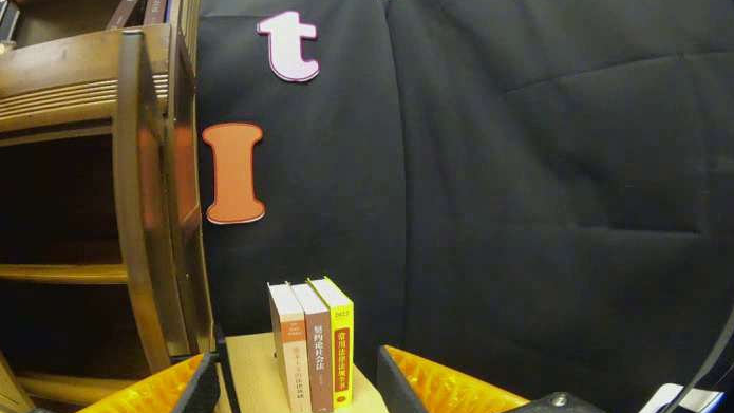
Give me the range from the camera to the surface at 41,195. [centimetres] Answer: 59.1 cm
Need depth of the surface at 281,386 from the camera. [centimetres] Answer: 42.2 cm
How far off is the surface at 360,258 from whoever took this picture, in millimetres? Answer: 1149 mm
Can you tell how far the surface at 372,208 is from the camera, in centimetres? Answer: 117.4 cm
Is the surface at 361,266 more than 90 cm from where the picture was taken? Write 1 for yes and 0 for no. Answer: 1
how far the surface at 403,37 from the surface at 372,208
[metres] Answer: 0.848 m
